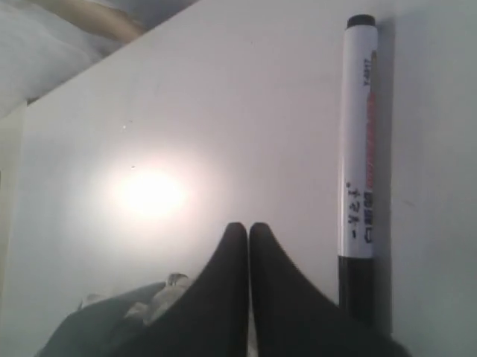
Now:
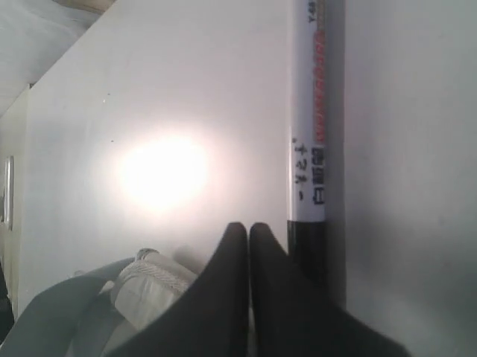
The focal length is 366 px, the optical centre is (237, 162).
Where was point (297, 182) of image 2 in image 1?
[350, 222]
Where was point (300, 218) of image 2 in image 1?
[352, 254]
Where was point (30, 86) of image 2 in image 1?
[28, 103]
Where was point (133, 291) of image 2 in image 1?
hidden
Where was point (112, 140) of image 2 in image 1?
[131, 165]
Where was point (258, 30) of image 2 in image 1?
[305, 82]
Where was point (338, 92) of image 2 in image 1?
[387, 146]
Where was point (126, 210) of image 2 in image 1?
[144, 234]
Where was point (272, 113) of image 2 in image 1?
[318, 157]
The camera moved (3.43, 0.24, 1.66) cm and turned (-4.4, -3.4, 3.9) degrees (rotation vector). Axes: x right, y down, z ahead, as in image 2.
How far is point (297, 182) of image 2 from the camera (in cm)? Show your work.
Match in image 1: (350, 222)
Lens distortion: small
Corrected for the turn = (350, 222) rotated by (4.4, 3.4, -3.9) degrees = (376, 186)
Disparity in x = 376 − 297 = 79 px
Pixels from centre = 376 − 237 = 139 px
Depth = (focal length × move right − pixels from centre × move ahead) / disparity = (366 × 3.43 − 139 × 1.66) / 79 = (1255.38 − 230.74) / 79 = 1024.64 / 79 = 13.0 cm
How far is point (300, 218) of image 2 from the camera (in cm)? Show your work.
Match in image 1: (352, 254)
Lens distortion: small
Corrected for the turn = (352, 254) rotated by (4.4, 3.4, -3.9) degrees = (379, 217)
Disparity in x = 379 − 300 = 79 px
Pixels from centre = 379 − 237 = 142 px
Depth = (focal length × move right − pixels from centre × move ahead) / disparity = (366 × 3.43 − 142 × 1.66) / 79 = (1255.38 − 235.72) / 79 = 1019.66 / 79 = 12.9 cm
